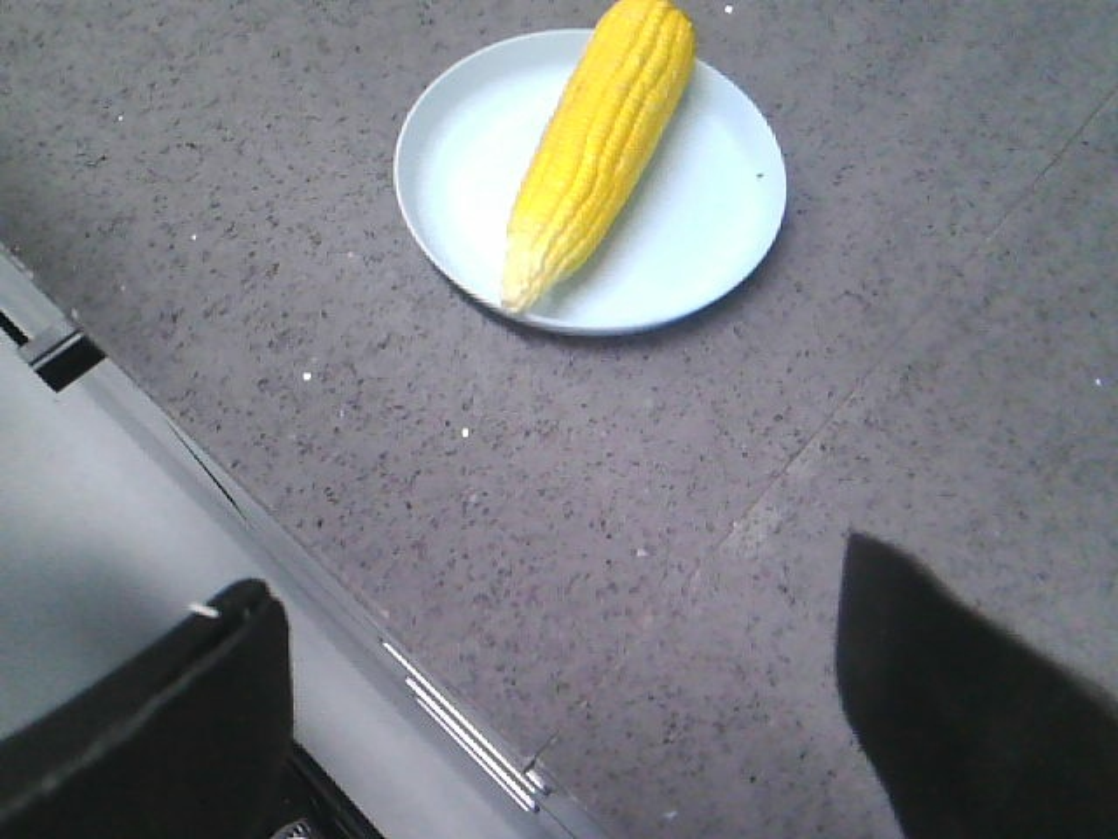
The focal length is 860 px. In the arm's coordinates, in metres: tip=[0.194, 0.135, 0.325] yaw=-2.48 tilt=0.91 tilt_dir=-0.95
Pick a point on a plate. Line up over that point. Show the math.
Plate: at (696, 226)
Where the gripper would land: (542, 814)
Error right in the image ≈ 0.073 m
Error up in the image ≈ 0.254 m
Image right, in the arm's axes = (cos(yaw), sin(yaw)) = (cos(-2.48), sin(-2.48)) = (-0.789, -0.614)
Image up, in the arm's axes = (-sin(yaw), cos(yaw)) = (0.614, -0.789)
Move = error right × image right + error up × image up = 0.073 × (-0.789, -0.614) + 0.254 × (0.614, -0.789) = (0.098, -0.245) m
New position = tip + move = (0.194, 0.135) + (0.098, -0.245) = (0.292, -0.110) m
Length of the move = √(0.098² + (-0.245)²) = 0.264 m
Already lined up (within 0.02 m)? 0.264 ≥ 0.02, so no
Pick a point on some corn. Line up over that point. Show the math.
Corn: at (619, 100)
Where the gripper would land: (542, 814)
Error right in the image ≈ 0.033 m
Error up in the image ≈ 0.281 m
Image right, in the arm's axes = (cos(yaw), sin(yaw)) = (cos(-2.48), sin(-2.48)) = (-0.789, -0.614)
Image up, in the arm's axes = (-sin(yaw), cos(yaw)) = (0.614, -0.789)
Move = error right × image right + error up × image up = 0.033 × (-0.789, -0.614) + 0.281 × (0.614, -0.789) = (0.146, -0.242) m
New position = tip + move = (0.194, 0.135) + (0.146, -0.242) = (0.340, -0.107) m
Length of the move = √(0.146² + (-0.242)²) = 0.283 m
Already lined up (within 0.02 m)? 0.283 ≥ 0.02, so no
